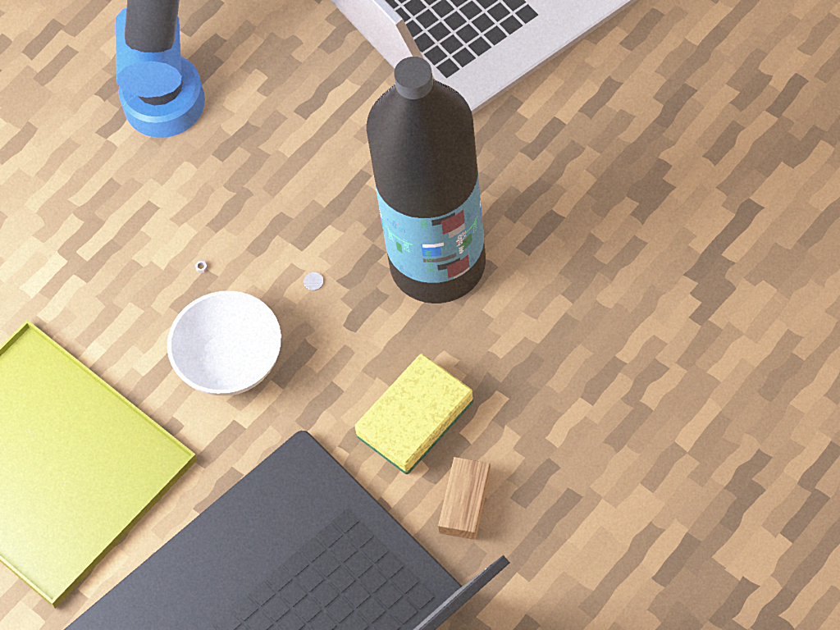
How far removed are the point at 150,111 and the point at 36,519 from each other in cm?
40.4

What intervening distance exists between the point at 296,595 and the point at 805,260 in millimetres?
547

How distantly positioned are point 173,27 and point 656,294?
0.493 m

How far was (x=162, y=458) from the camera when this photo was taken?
2.046m

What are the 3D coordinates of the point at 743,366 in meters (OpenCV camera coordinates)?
(0.284, 0.045, 2.051)

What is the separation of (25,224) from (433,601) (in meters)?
0.540

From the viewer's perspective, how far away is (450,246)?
2014mm

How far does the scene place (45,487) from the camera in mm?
2041

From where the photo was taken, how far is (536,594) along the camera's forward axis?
1.968 meters

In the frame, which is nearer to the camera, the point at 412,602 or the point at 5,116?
the point at 412,602

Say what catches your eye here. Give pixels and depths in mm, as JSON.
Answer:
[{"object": "coin", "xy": [313, 281], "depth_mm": 2117}, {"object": "bottle", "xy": [427, 184], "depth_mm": 1915}]

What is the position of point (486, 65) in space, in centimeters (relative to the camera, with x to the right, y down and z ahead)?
(6.3, -23.5, 219.9)

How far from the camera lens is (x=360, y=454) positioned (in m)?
2.038

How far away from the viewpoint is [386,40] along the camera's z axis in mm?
2113

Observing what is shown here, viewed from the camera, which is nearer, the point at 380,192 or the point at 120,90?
the point at 380,192

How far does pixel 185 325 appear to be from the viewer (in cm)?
207.8

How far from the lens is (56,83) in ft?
7.342

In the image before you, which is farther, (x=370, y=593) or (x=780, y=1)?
(x=780, y=1)
